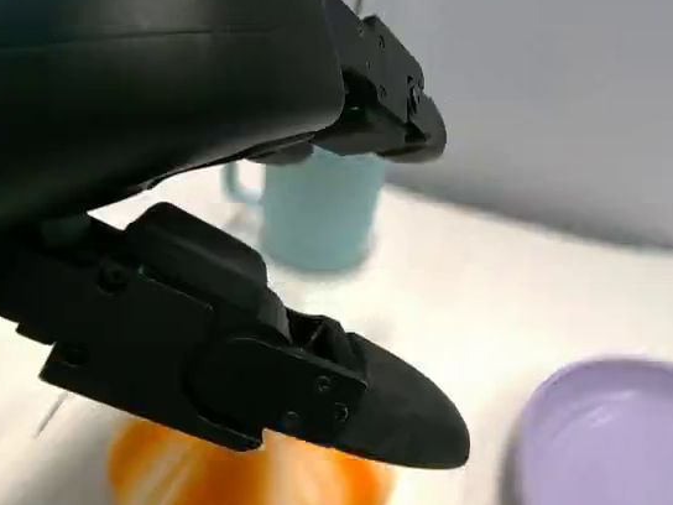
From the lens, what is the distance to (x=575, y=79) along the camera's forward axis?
391 millimetres

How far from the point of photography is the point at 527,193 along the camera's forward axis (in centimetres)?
45.5

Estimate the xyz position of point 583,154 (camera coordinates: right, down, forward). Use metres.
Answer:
(0.218, -0.087, 0.422)

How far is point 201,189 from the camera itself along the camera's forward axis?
401mm

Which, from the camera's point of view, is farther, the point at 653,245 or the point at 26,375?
the point at 653,245

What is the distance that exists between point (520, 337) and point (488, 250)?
3.97 inches

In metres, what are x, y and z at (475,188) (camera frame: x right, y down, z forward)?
(0.134, -0.062, 0.465)

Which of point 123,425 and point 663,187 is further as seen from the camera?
point 663,187

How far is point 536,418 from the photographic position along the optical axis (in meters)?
0.230

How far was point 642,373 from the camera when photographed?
0.266 metres

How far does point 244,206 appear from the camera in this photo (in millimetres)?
388

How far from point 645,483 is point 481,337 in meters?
0.109

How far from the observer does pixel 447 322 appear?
305mm

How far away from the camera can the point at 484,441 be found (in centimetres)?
23.3

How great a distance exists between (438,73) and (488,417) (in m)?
0.297

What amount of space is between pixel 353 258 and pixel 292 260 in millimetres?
42

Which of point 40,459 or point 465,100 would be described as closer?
point 40,459
